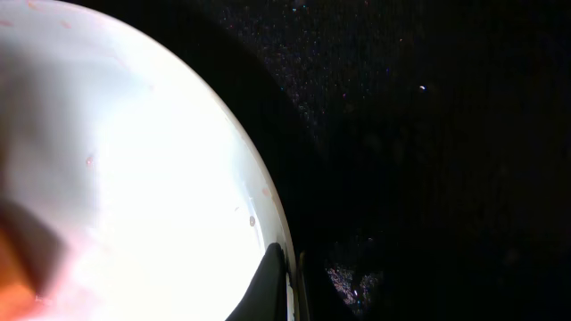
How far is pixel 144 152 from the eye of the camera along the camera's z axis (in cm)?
10.7

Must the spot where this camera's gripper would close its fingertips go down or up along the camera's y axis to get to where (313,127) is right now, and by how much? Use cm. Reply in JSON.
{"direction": "up", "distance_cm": 4.5}

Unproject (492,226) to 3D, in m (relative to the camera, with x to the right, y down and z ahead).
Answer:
(0.064, 0.020, 0.088)

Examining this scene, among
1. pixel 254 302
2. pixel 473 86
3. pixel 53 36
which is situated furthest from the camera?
pixel 53 36

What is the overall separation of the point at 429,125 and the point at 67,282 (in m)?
0.155

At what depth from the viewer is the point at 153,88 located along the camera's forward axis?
10.1cm

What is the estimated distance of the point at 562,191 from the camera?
0.083m

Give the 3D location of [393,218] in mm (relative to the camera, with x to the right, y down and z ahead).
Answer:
(36, 19, 93)

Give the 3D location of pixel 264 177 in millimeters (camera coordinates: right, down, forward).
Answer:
(-6, 6, 97)

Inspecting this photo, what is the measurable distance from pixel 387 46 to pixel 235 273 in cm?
9.2

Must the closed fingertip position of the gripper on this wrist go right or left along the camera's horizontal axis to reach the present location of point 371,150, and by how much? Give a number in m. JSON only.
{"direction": "right", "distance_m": 0.028}

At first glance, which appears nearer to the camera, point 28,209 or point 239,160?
point 239,160

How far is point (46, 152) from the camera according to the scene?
116mm

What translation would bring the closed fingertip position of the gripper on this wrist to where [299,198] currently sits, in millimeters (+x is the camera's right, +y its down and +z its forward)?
(6, -22, 3)

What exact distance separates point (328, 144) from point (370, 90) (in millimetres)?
21

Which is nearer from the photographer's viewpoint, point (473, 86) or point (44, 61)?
point (473, 86)

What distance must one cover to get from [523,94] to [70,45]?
0.149m

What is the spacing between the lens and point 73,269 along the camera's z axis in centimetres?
12.2

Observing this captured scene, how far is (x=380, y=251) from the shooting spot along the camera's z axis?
3.76 inches

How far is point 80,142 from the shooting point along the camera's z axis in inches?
4.42

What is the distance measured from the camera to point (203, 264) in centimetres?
10.8

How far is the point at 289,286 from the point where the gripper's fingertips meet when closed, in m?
0.027

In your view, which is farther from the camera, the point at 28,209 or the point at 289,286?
the point at 28,209

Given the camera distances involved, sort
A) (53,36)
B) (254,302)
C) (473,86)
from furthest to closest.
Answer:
1. (53,36)
2. (473,86)
3. (254,302)

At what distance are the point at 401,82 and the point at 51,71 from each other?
0.416 ft

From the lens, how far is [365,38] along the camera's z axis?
0.289 feet
